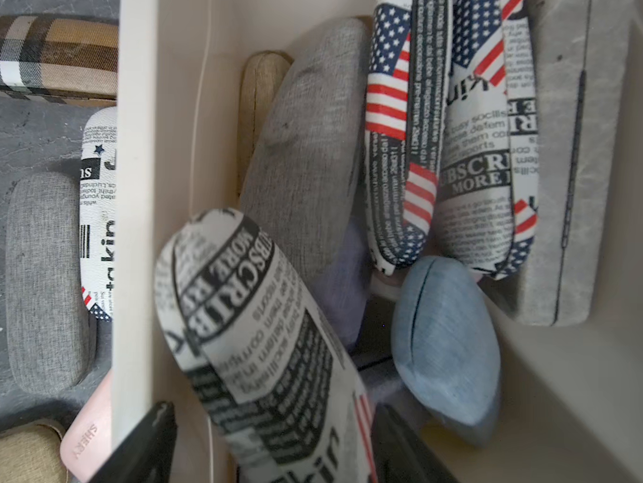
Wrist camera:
Q: what in-plane offset gets the end effector aligned with the newsprint case at pixel (261, 346) in the wrist cam view
Tell me briefly.
A: Approximately 0.004 m left and 0.031 m up.
Q: What's the fingertip-to-target distance if the target is the blue case at pixel (444, 346)? Tell me briefly.
A: Close to 0.091 m.
